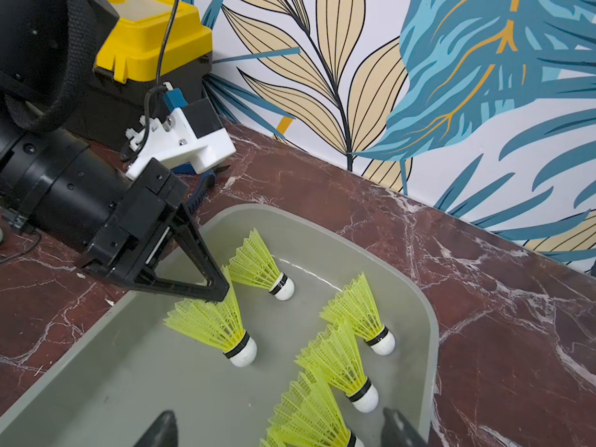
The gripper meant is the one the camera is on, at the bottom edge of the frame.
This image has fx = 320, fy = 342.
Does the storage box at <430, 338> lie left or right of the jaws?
right
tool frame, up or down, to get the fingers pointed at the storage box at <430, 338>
down
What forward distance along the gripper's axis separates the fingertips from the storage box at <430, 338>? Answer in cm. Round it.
17
